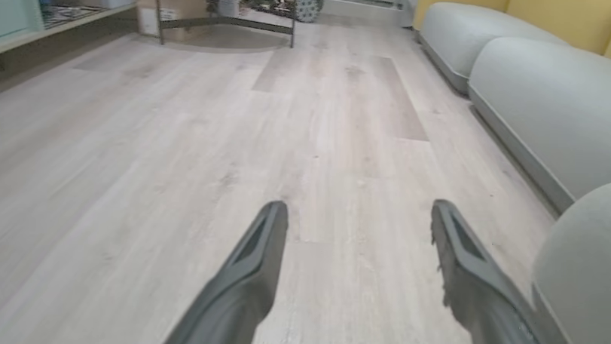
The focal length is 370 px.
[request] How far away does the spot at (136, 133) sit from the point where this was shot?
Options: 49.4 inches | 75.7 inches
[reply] 49.4 inches
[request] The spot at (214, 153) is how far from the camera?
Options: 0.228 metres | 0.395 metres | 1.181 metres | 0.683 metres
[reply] 1.181 metres
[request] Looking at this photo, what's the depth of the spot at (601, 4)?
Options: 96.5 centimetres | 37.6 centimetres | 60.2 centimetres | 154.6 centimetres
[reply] 154.6 centimetres
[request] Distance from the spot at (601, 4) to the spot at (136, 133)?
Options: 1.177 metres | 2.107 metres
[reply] 2.107 metres
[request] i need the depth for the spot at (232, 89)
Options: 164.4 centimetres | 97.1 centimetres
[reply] 164.4 centimetres
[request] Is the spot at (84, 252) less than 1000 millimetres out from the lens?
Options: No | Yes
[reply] Yes
